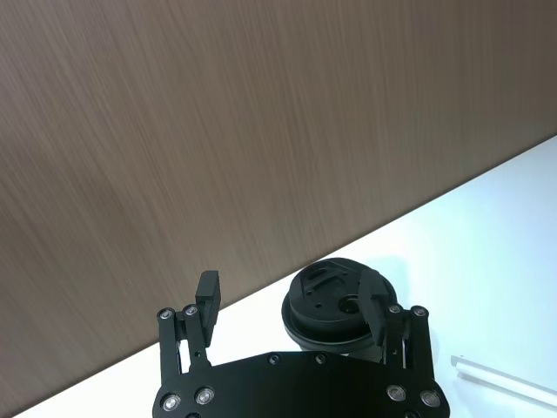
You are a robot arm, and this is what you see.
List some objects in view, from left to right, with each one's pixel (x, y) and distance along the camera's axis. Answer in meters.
- black coffee cup lid: [321, 312], 0.243 m
- white plastic strip: [494, 377], 0.275 m

